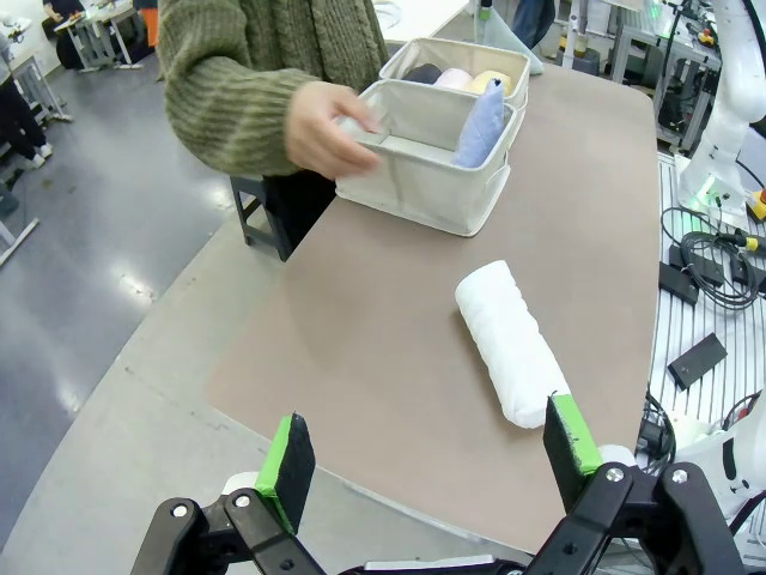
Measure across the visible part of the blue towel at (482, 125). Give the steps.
True size ≈ 6.0 cm
Edge pixels: (468, 118), (501, 134)
Size in the image = √((501 − 468)² + (134 − 118)²) = 37 px
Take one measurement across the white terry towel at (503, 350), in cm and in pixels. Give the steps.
True size ≈ 7.8 cm
Edge pixels: (483, 359), (539, 334)
Size in the image = √((539 − 483)² + (359 − 334)²) = 61 px
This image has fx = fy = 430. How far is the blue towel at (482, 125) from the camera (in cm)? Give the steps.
Depth = focal length × true size / size in the image = 430 × 6.0 / 37 = 69.7 cm
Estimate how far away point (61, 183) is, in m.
2.496
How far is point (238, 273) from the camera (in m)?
1.835
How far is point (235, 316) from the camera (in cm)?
170.7
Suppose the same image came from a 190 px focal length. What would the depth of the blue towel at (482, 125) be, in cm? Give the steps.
Depth = focal length × true size / size in the image = 190 × 6.0 / 37 = 30.8 cm
